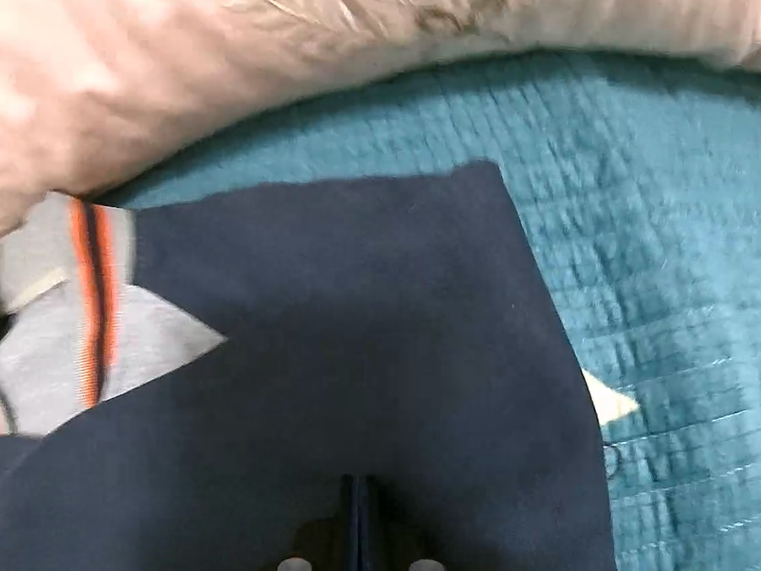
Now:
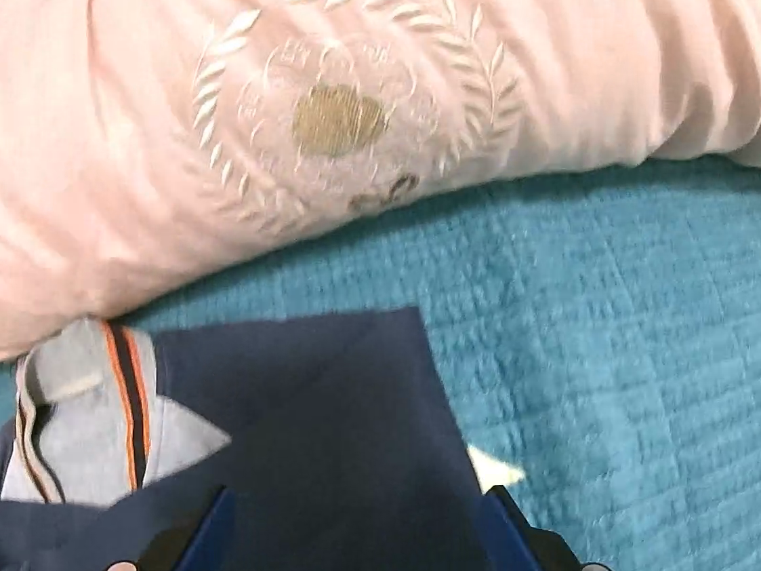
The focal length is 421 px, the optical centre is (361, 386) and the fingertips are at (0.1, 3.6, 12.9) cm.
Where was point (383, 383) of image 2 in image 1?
[449, 256]
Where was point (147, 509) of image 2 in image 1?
[103, 432]
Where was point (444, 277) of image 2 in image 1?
[522, 147]
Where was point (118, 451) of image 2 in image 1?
[75, 361]
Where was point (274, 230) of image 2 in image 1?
[308, 49]
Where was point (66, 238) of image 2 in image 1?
[31, 68]
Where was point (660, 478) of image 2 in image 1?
out of view
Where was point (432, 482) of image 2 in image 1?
[526, 393]
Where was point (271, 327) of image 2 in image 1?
[290, 191]
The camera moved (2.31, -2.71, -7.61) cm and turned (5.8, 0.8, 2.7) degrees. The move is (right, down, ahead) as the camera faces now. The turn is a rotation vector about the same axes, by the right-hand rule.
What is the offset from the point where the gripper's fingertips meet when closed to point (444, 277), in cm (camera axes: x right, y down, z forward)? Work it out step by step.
Match in image 1: (522, 147)
Lens distortion: too large to triangulate
Estimated depth ≈ 21.8 cm
Right of the camera ≈ 4.5 cm
Down from the camera ≈ -5.9 cm
From the fingertips = (right, down, depth) - fingertips = (4.5, -5.9, 21.8) - (0.1, 3.6, 12.9) = (4.4, -9.5, 8.9) cm
Between the fingers? no
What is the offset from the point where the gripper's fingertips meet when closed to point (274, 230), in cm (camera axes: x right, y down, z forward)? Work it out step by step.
Match in image 1: (308, 49)
Lens distortion: too large to triangulate
Estimated depth ≈ 20.9 cm
Right of the camera ≈ -4.6 cm
Down from the camera ≈ -8.2 cm
From the fingertips = (right, down, depth) - fingertips = (-4.6, -8.2, 20.9) - (0.1, 3.6, 12.9) = (-4.7, -11.8, 8.0) cm
Between the fingers? no
